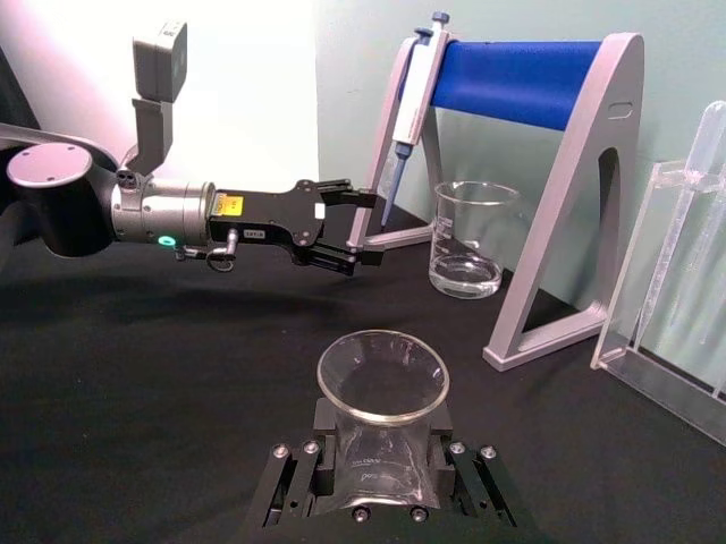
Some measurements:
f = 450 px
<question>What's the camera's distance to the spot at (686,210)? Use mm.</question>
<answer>333 millimetres.</answer>
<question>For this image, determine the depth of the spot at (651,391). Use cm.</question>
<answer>37.0 centimetres.</answer>
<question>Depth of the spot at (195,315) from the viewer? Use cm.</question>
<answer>46.7 centimetres.</answer>
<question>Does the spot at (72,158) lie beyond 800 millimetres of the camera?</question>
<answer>No.</answer>
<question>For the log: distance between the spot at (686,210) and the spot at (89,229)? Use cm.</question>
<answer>46.5 centimetres.</answer>
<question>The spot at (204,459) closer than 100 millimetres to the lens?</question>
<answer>No.</answer>
